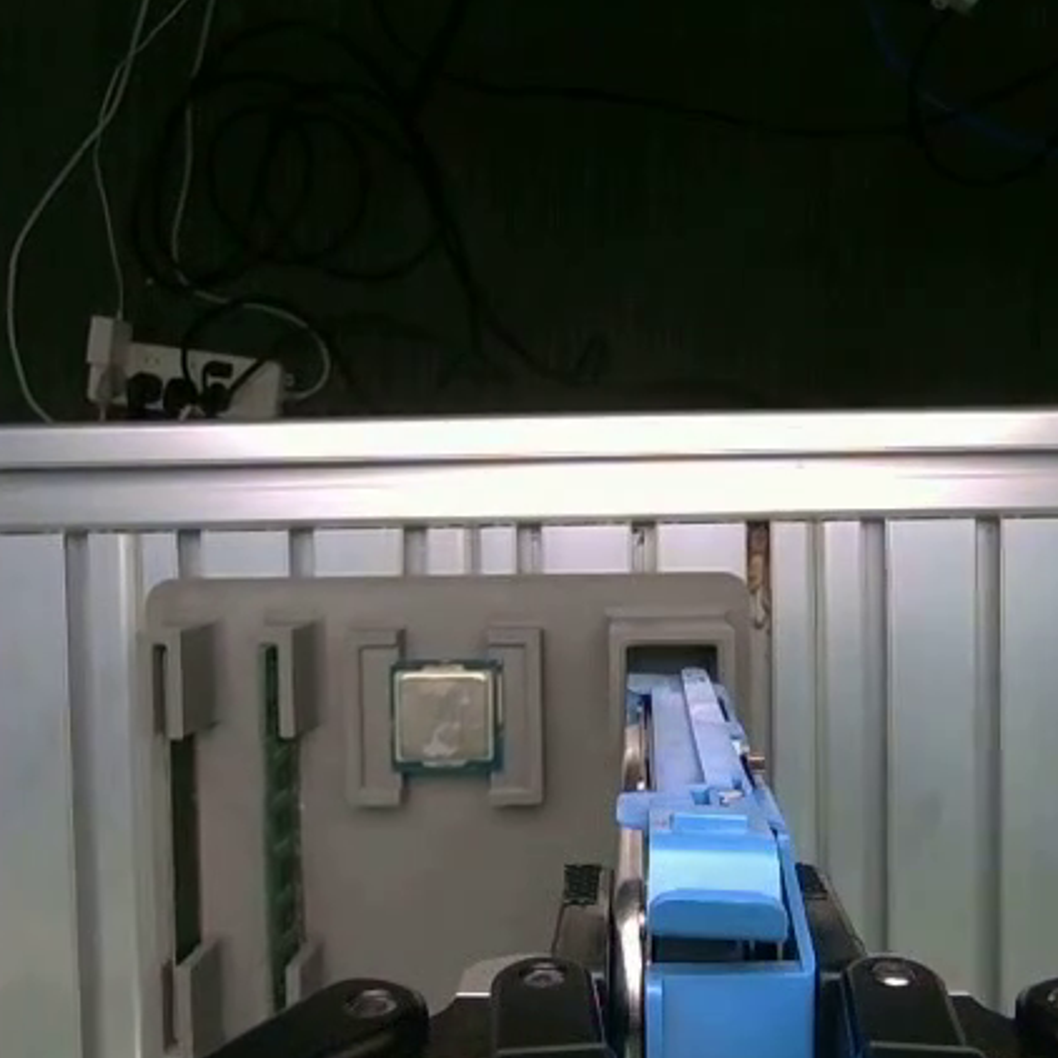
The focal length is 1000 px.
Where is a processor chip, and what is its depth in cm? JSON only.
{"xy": [447, 715], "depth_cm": 32.5}
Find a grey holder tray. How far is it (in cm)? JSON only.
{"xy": [347, 623], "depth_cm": 33.5}
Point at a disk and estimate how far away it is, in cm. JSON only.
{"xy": [695, 773], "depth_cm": 17.0}
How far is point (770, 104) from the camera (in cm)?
116.0
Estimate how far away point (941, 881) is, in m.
0.348
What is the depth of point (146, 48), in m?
1.173
